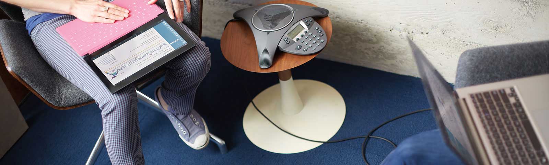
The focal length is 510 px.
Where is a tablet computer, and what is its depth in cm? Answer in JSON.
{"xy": [139, 52], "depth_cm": 143.2}
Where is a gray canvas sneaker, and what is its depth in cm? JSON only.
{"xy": [186, 125], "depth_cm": 177.5}
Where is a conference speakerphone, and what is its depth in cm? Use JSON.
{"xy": [285, 29], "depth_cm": 152.3}
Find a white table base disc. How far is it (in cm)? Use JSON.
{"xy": [300, 123], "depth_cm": 184.4}
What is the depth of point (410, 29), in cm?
168.8
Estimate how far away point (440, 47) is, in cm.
170.0
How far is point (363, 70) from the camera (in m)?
1.973
